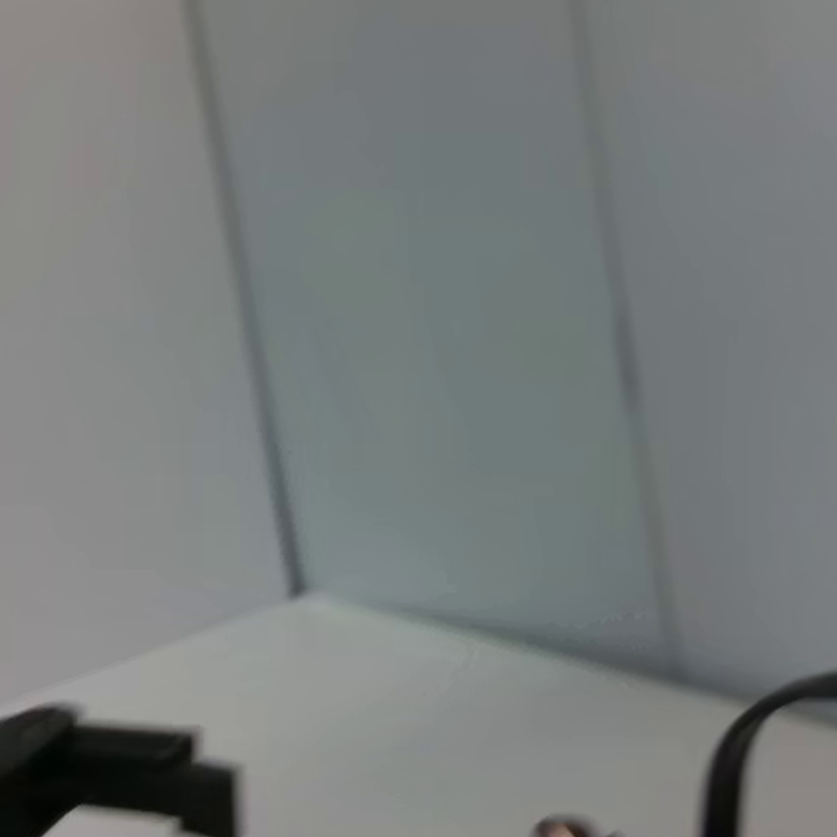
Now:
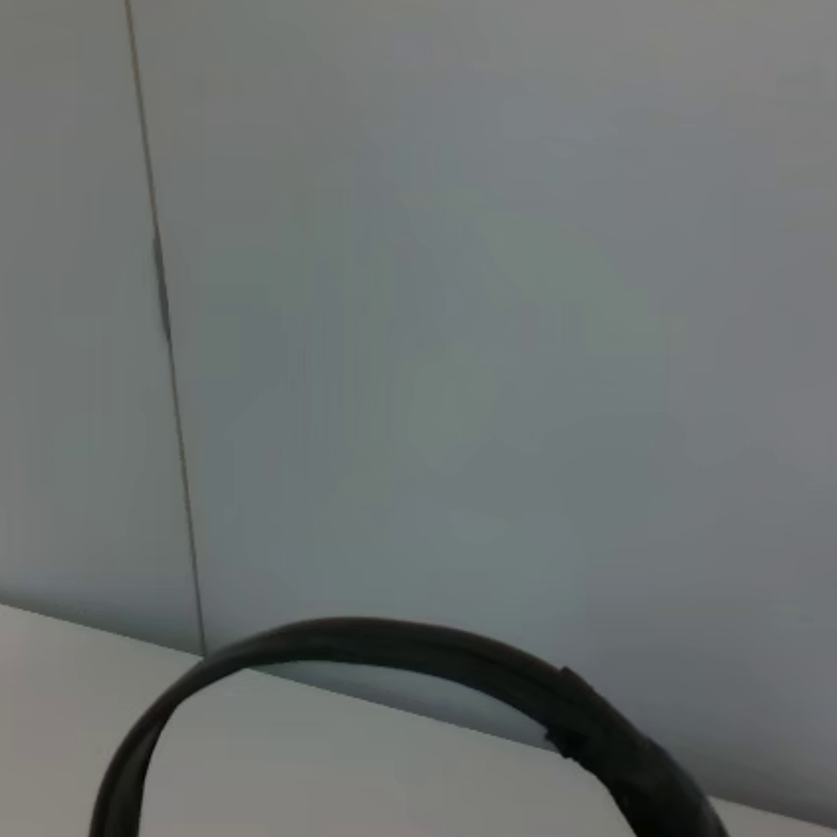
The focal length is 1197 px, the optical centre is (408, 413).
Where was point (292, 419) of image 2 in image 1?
[753, 466]
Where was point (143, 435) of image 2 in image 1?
[613, 485]
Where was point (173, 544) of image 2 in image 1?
[646, 580]
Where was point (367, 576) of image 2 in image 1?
out of view
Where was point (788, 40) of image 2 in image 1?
out of view
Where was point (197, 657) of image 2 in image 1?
[676, 681]
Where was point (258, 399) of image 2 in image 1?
[719, 450]
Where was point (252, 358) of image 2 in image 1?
[712, 413]
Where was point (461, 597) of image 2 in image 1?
out of view
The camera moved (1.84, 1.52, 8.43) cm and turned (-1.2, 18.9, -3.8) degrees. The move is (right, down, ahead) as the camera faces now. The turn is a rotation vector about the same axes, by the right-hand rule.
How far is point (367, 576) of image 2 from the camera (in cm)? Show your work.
Match in image 1: out of view, so can't triangulate
Depth ≈ 53.0 cm
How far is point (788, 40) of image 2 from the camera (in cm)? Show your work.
Match in image 1: out of view, so can't triangulate
Depth ≈ 37.4 cm
